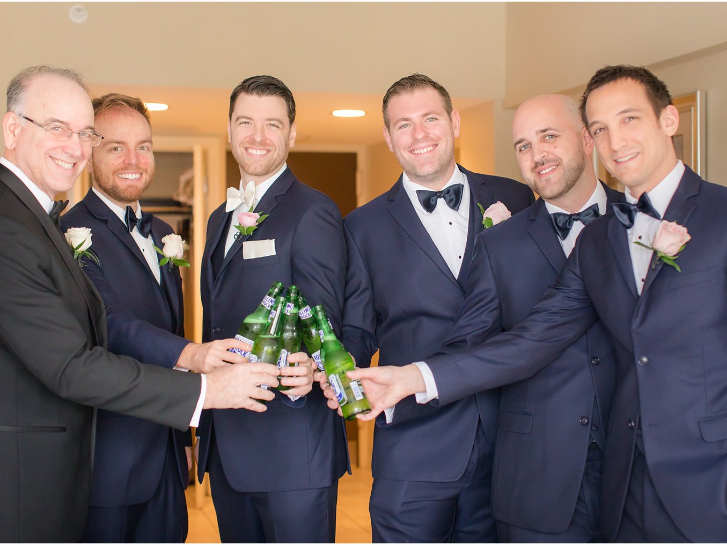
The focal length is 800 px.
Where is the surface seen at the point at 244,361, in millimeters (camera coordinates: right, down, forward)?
(-368, 277, 2489)

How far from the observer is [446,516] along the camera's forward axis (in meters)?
2.72

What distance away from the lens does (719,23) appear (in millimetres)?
3737

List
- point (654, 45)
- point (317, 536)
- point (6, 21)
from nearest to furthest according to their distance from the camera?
point (317, 536)
point (654, 45)
point (6, 21)

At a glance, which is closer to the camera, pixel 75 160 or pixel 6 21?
pixel 75 160

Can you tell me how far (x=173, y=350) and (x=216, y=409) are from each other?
255 millimetres

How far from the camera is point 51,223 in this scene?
2.27 m

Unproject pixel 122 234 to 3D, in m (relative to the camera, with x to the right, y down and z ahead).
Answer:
(-0.89, -0.14, 2.97)

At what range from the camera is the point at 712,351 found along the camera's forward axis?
205 cm

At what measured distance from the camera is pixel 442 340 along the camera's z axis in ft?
9.12

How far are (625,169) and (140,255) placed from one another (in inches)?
68.1

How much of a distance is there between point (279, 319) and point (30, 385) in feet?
2.45

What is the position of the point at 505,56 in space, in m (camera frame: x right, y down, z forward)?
(1.02, -1.55, 5.74)

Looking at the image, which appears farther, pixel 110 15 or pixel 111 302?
pixel 110 15

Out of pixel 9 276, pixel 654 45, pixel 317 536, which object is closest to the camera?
pixel 9 276

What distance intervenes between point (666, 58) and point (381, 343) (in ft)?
7.64

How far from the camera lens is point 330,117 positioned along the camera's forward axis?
6.50 metres

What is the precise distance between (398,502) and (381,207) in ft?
3.47

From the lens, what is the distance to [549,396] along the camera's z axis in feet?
8.18

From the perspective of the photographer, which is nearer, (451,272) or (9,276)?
(9,276)

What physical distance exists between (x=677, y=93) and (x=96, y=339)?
3205mm

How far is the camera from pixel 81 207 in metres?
3.05

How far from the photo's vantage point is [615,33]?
4.50 metres
